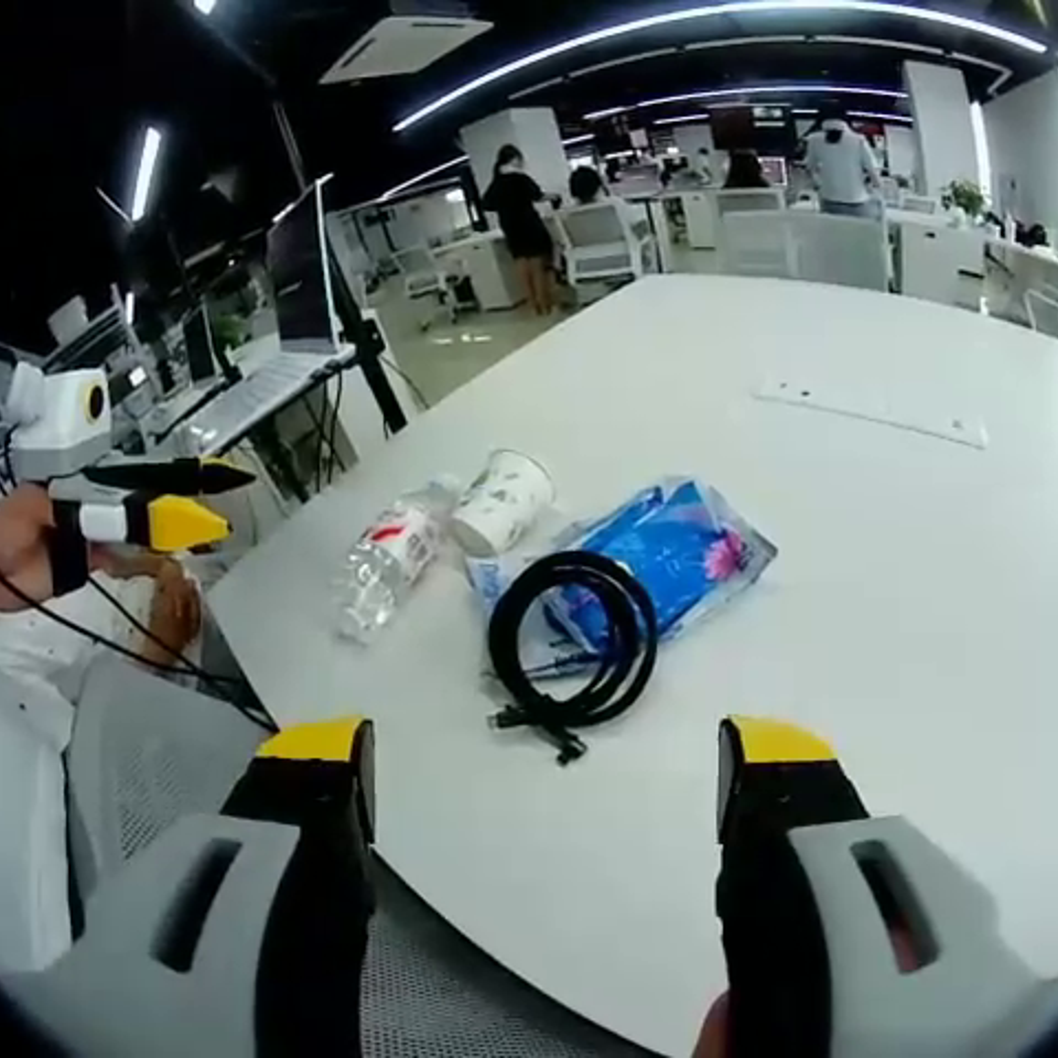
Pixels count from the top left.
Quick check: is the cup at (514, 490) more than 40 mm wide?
Yes
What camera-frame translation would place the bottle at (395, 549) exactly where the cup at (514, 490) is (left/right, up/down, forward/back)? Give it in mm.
right 98, up 49 and forward 9
